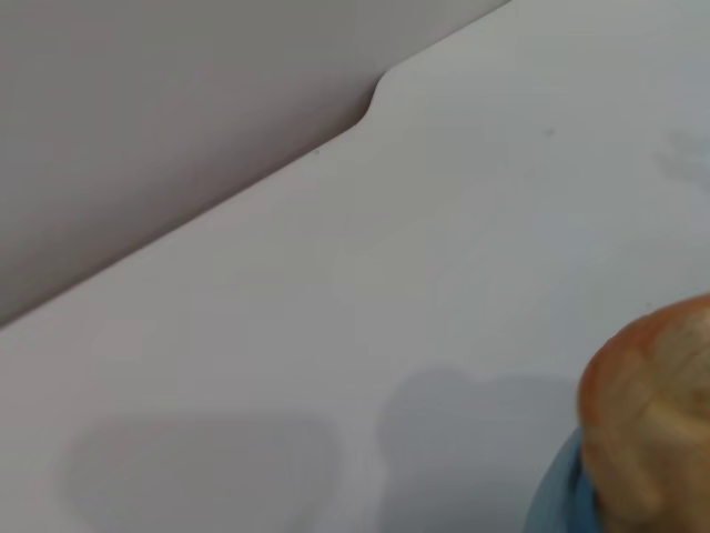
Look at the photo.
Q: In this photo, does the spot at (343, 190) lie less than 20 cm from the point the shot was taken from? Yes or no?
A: No.
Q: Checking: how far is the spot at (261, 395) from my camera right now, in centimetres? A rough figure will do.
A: Around 28 cm.
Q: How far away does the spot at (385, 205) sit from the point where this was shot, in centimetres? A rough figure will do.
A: Around 35 cm.
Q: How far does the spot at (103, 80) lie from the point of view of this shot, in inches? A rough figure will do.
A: Around 11 in.
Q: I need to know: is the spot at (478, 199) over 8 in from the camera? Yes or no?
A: Yes.
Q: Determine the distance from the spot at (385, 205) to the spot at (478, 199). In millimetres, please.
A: Around 51 mm.
